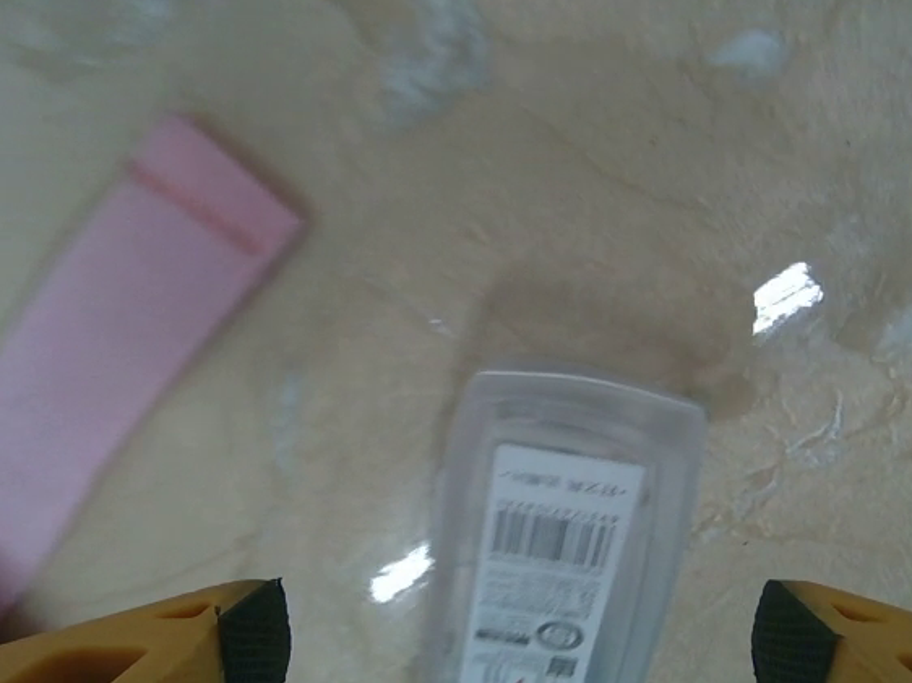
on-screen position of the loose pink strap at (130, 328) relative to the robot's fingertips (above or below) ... above
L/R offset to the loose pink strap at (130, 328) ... 3 inches left
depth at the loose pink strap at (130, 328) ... 5 inches
